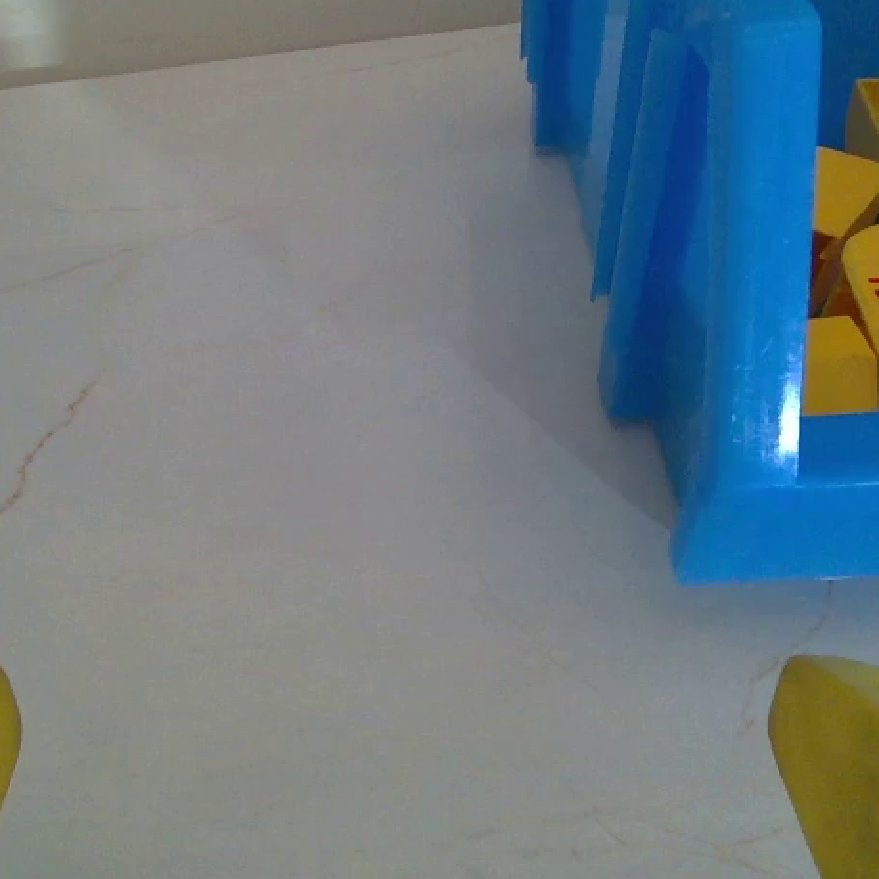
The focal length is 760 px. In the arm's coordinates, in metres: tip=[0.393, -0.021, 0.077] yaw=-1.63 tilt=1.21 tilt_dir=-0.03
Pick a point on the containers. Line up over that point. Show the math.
Containers: pixel (732, 343)
Where the gripper would land: (416, 838)
Offset right in the picture ≈ 0.053 m
Offset up in the picture ≈ 0.047 m
Picture right, in the arm's axes = (cos(yaw), sin(yaw)) = (cos(-1.63), sin(-1.63)) = (-0.059, -0.998)
Picture up, in the arm's axes = (-sin(yaw), cos(yaw)) = (0.998, -0.059)
Move = offset right × picture right + offset up × picture up = 0.053 × (-0.059, -0.998) + 0.047 × (0.998, -0.059) = (0.044, -0.056) m
Target = tip + move = (0.393, -0.021) + (0.044, -0.056) = (0.437, -0.077) m
Length of the move = √(0.044² + (-0.056)²) = 0.071 m
Lined up before moving (within 0.02 m)? 0.071 ≥ 0.02, so no
